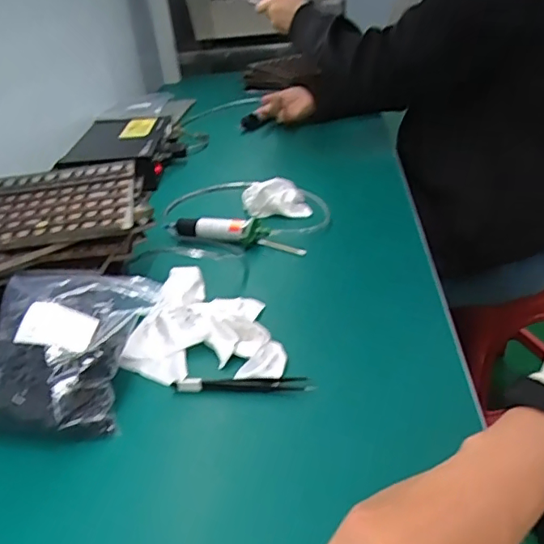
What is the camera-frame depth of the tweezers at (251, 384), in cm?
45.4
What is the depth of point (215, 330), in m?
0.524
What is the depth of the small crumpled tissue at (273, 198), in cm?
73.7
